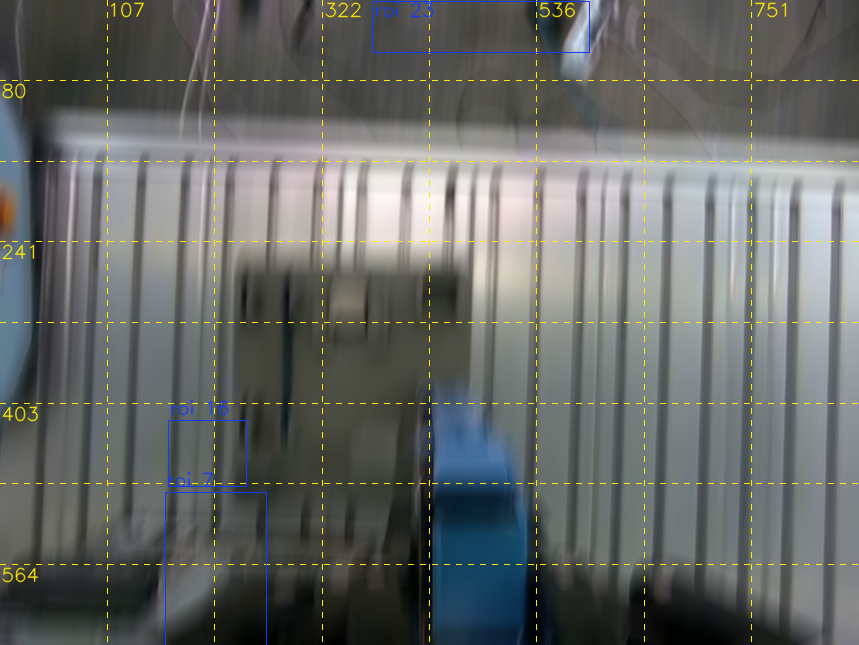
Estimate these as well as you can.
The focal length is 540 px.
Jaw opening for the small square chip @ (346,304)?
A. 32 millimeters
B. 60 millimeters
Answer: A. 32 millimeters
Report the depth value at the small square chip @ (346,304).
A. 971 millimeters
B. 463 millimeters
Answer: B. 463 millimeters
